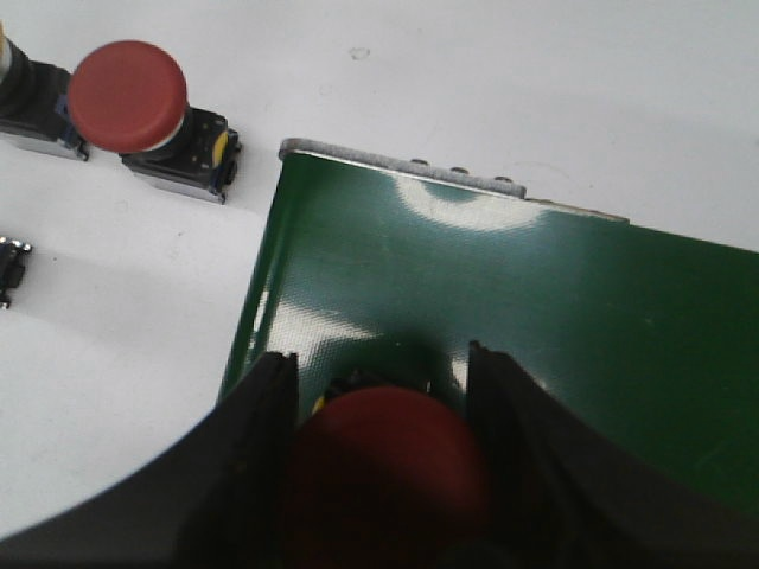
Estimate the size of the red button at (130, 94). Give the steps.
Real span: about 3.7 cm
Edge pixels: (75, 122), (180, 70)
Span in the image = sqrt((180 - 75)^2 + (122 - 70)^2) = 117 px
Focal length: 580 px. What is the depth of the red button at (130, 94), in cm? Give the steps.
Distance = focal length * real span / span in the image = 580 * 3.7 / 117 = 18.3 cm
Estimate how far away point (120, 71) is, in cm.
18.9
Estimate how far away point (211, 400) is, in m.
0.243
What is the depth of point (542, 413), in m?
0.096
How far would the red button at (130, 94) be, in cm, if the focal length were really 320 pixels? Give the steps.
Distance = focal length * real span / span in the image = 320 * 3.7 / 117 = 10.1 cm
